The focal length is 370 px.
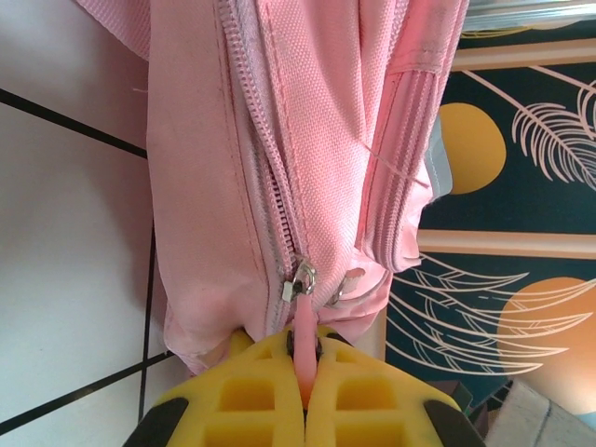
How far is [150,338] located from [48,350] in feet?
0.189

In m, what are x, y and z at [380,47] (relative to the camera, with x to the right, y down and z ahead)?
(0.023, -0.048, 0.099)

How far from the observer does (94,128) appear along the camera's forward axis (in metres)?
0.141

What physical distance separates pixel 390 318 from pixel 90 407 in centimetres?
63.3

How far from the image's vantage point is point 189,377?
0.700 feet

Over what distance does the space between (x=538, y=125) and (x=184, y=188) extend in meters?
0.758

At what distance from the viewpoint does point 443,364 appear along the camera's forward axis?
26.86 inches

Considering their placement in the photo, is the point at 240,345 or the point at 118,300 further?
the point at 118,300

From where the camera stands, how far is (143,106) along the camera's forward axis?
0.554ft

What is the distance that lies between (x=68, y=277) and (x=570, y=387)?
79.2 centimetres

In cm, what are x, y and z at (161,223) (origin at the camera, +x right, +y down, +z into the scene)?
(-4.4, -0.1, 12.1)

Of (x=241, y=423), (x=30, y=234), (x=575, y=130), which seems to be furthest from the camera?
(x=575, y=130)

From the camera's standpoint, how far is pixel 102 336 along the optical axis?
15.0cm

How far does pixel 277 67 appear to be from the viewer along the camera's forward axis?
0.090m

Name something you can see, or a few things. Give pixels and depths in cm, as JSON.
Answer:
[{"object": "metal slider", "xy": [297, 280], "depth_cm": 10.1}]

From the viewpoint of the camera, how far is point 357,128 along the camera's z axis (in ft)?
0.329

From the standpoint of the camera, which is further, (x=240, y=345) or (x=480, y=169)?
(x=480, y=169)

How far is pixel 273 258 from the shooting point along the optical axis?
0.103 metres
